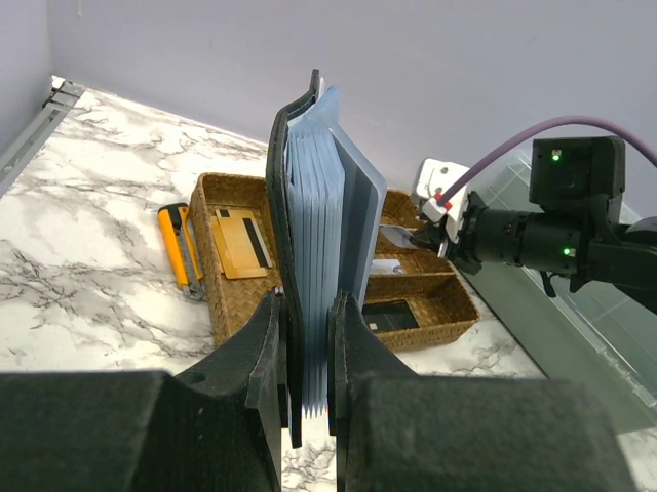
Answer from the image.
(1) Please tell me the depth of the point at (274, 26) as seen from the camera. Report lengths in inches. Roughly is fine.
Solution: 23
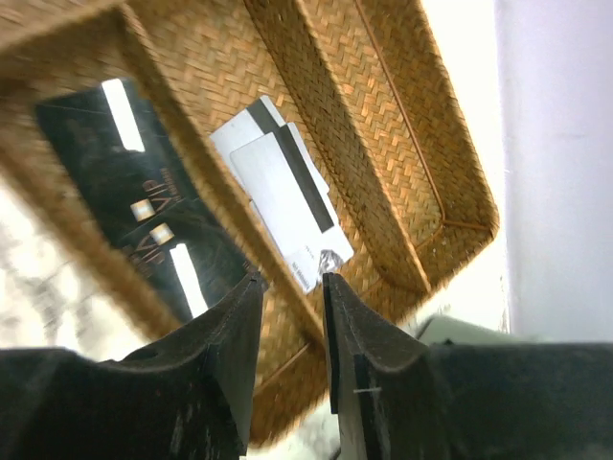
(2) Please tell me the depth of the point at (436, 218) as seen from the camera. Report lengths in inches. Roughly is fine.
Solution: 14
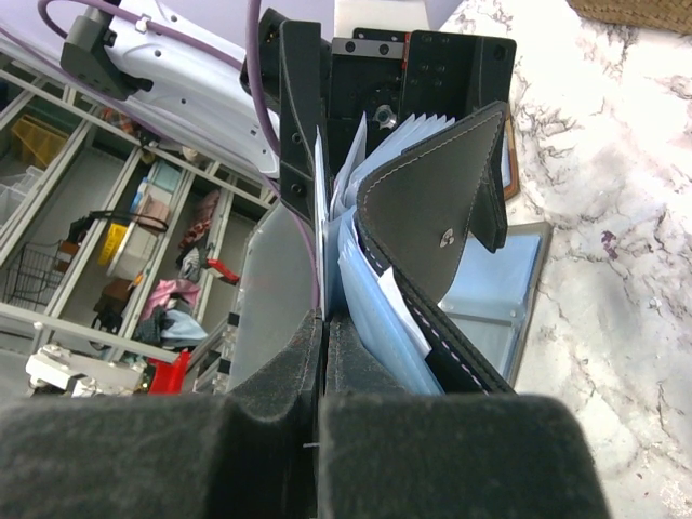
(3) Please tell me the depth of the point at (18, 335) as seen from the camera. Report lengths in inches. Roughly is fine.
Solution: 88
